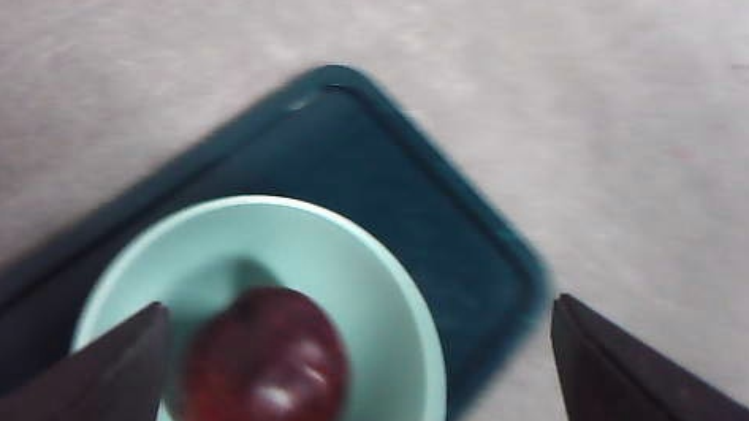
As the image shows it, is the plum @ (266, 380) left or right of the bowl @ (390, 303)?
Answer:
left
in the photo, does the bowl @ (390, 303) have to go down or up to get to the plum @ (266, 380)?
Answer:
down
